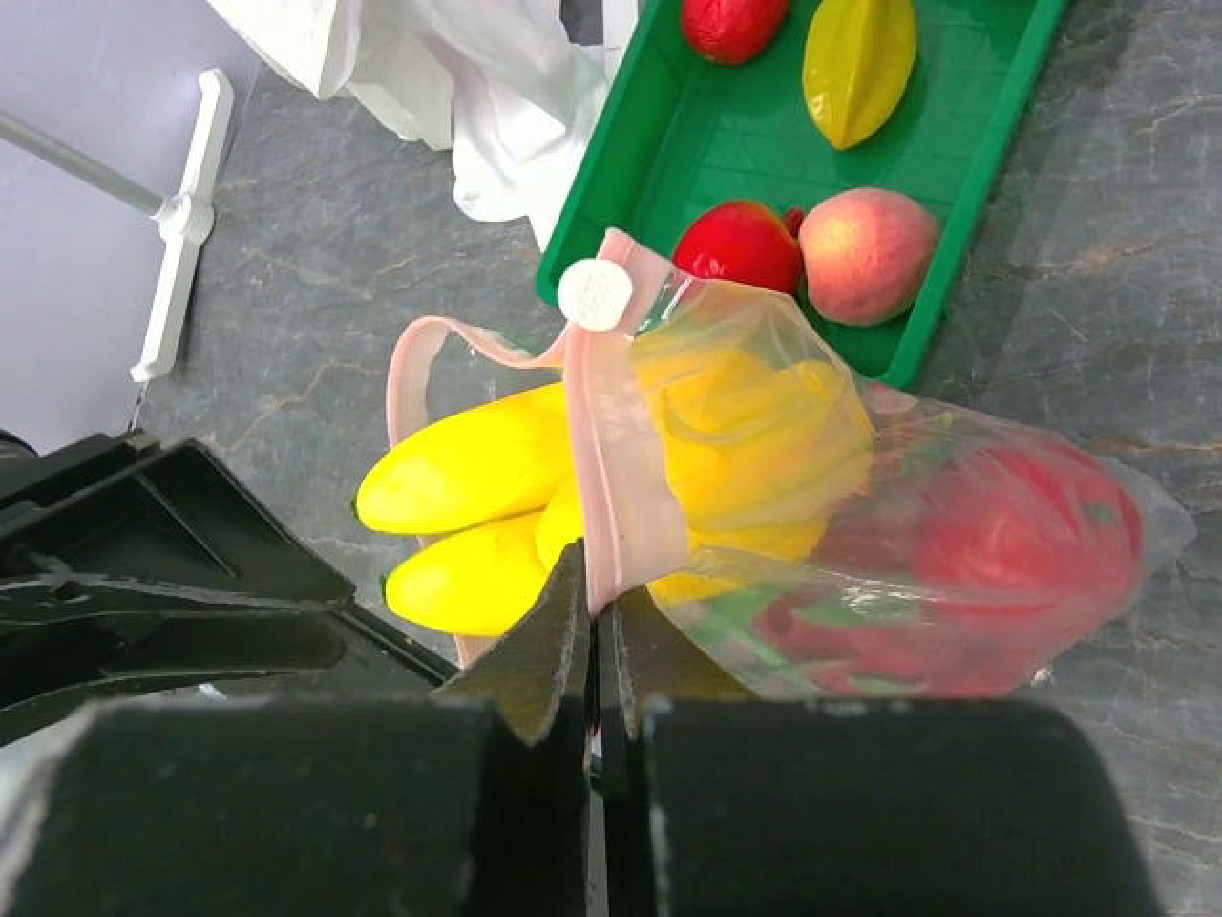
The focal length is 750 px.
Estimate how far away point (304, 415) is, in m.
0.677
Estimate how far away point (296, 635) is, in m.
0.272
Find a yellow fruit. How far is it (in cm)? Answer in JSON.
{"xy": [860, 62], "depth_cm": 41.3}
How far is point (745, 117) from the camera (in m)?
0.501
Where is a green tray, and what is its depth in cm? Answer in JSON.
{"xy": [694, 134], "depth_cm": 51.9}
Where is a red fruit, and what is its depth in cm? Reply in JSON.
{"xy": [739, 243], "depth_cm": 41.0}
